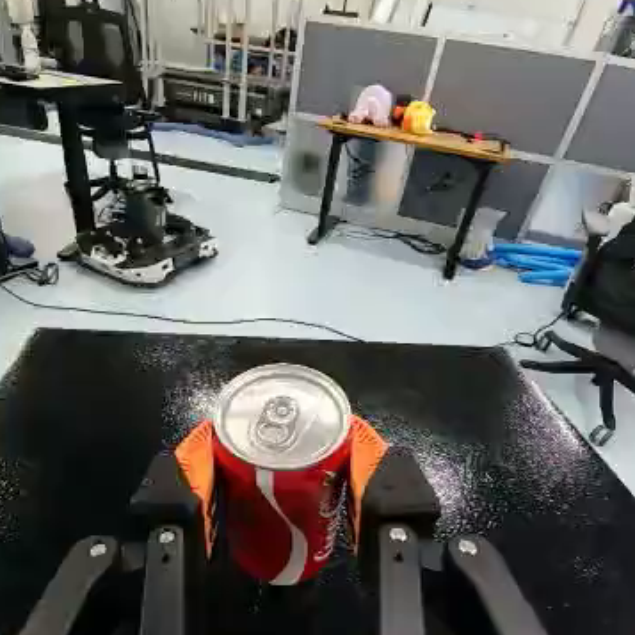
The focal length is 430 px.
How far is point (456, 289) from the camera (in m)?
2.505
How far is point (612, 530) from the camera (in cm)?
27.8
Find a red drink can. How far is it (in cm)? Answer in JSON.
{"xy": [283, 415], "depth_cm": 17.9}
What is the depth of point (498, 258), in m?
2.797
